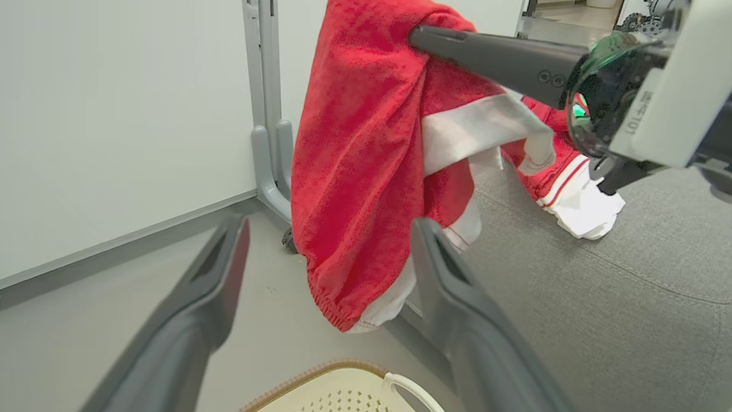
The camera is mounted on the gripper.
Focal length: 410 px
Q: Between point (399, 209) and point (287, 328), which is nearer the lens?
A: point (399, 209)
Q: Camera distance of point (124, 220) (inches)?
A: 29.9
Q: How far off is point (129, 278) from point (124, 220) (inches)?
A: 4.8
